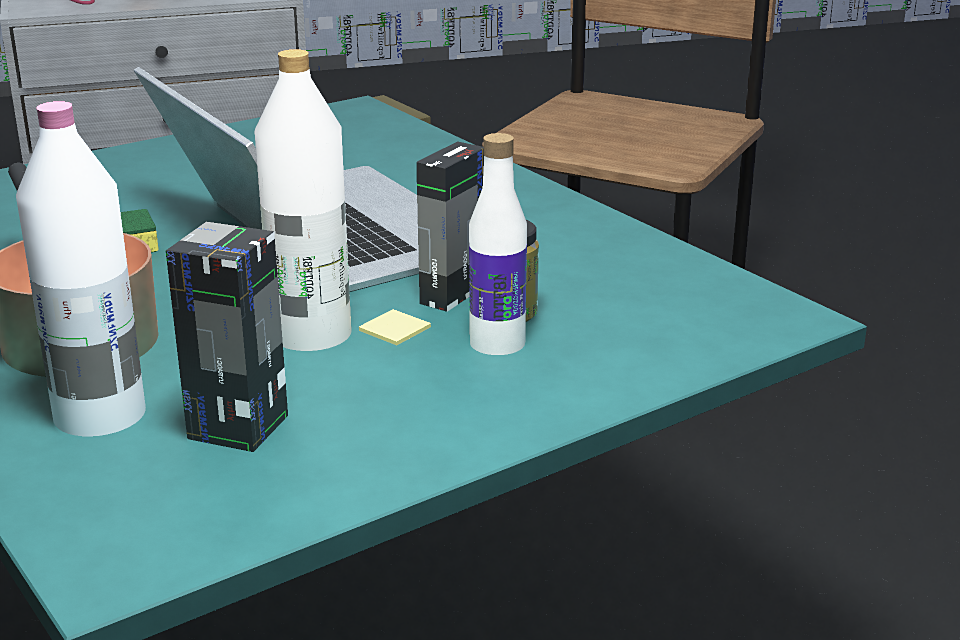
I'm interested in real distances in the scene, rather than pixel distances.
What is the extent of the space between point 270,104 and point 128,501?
421 millimetres

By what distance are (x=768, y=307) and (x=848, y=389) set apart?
1.157 metres

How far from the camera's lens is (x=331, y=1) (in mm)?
4517

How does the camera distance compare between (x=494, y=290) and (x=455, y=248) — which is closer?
(x=494, y=290)

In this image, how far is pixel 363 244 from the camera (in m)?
1.650

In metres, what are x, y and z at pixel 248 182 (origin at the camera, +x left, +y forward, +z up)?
(0.265, 1.527, 0.157)

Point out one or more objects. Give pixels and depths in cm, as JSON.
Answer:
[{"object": "box", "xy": [228, 334], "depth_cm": 119.3}]

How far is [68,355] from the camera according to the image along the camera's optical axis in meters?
1.231

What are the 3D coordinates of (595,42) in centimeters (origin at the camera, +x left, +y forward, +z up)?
(-42.1, 486.3, 101.1)

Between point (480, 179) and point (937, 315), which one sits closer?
point (480, 179)

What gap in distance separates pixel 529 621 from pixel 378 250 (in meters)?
0.662

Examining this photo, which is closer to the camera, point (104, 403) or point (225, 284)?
point (225, 284)

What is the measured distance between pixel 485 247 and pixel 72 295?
41.0 cm

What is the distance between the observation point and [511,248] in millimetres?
1365

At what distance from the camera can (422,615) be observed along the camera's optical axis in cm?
198.8

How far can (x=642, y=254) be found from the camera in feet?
5.426

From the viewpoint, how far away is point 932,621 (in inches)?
77.71

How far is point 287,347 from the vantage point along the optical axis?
1.429 metres
